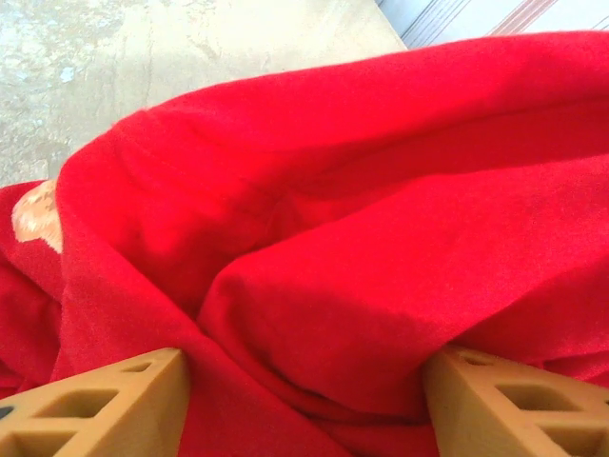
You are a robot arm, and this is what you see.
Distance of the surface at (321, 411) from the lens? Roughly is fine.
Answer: 9 cm
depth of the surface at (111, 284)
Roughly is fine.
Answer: 9 cm
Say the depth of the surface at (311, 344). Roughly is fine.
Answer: 8 cm
